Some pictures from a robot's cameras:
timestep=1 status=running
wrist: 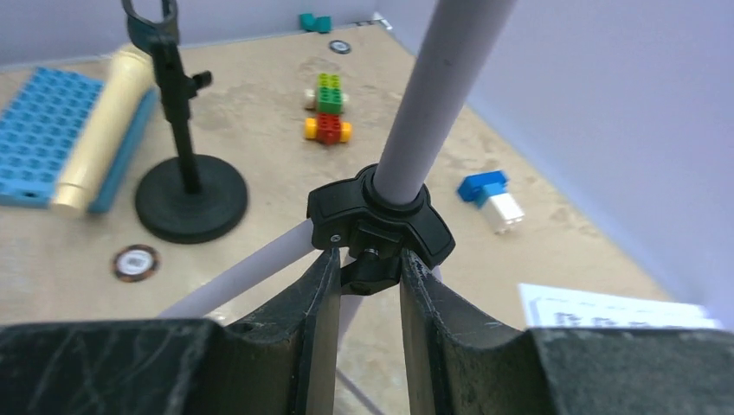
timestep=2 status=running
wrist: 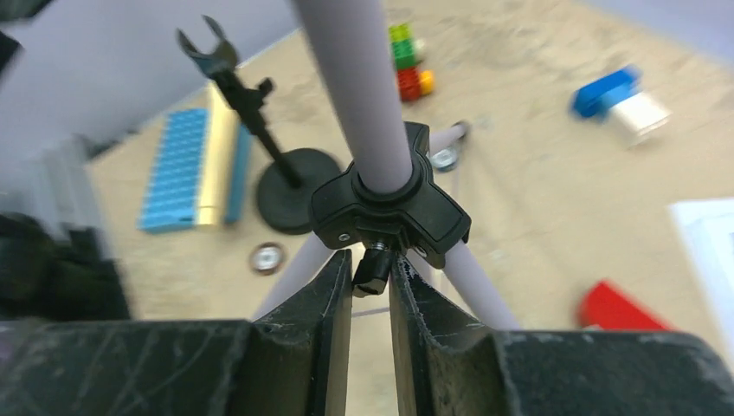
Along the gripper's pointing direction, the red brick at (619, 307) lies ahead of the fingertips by 67mm.
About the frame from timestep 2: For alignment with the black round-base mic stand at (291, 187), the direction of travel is left.
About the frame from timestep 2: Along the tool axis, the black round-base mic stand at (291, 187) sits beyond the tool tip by 239mm.
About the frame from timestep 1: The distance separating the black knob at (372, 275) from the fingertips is 7mm.
